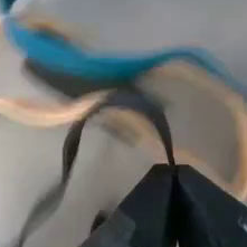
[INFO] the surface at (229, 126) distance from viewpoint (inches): 6.0
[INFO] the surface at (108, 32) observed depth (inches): 6.2
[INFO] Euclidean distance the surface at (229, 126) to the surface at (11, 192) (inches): 3.8
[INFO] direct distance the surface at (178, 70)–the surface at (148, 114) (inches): 0.9
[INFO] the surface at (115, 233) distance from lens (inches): 2.6
